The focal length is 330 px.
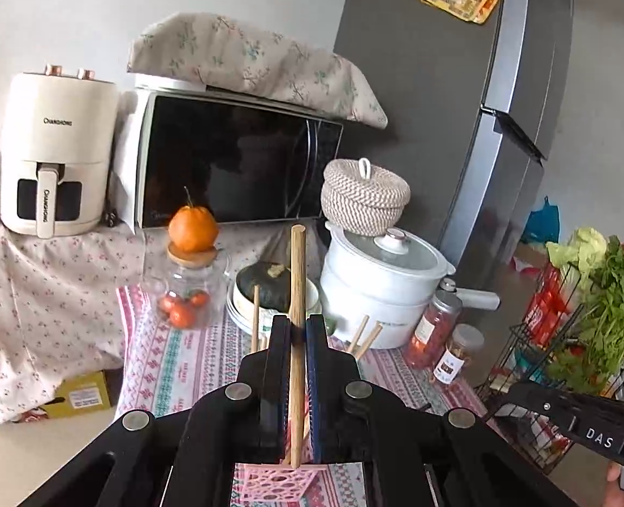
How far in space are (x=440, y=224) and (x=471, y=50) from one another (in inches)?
18.35

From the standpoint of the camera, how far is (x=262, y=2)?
77.3cm

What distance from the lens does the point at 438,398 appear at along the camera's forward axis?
52.5 centimetres

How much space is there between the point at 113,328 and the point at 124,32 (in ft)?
2.347

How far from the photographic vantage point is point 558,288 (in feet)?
1.772

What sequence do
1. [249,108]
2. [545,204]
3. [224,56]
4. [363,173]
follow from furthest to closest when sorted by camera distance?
[545,204] > [363,173] > [249,108] > [224,56]

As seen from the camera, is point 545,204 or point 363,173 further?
point 545,204

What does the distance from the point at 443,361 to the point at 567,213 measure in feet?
8.964

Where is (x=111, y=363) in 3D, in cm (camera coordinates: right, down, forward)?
(-44.5, 25.1, 61.6)

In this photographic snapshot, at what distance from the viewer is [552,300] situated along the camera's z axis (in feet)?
1.789

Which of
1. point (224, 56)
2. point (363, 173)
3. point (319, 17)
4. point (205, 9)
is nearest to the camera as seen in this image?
point (224, 56)

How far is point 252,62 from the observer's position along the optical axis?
0.515 m

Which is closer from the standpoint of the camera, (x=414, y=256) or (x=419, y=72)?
(x=414, y=256)

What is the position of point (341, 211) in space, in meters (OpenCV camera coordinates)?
(0.054, -0.077, 0.608)

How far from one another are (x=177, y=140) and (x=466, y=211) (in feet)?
2.167

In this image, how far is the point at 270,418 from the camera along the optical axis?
0.068 metres

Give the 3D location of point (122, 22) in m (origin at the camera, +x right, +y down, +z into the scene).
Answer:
(-0.462, -0.563, 0.568)

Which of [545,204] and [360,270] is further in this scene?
[545,204]

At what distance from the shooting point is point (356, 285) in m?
0.562

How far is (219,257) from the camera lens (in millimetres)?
570

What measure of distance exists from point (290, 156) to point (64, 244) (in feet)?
1.664

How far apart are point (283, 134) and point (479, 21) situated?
0.590 meters

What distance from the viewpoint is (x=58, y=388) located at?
465mm
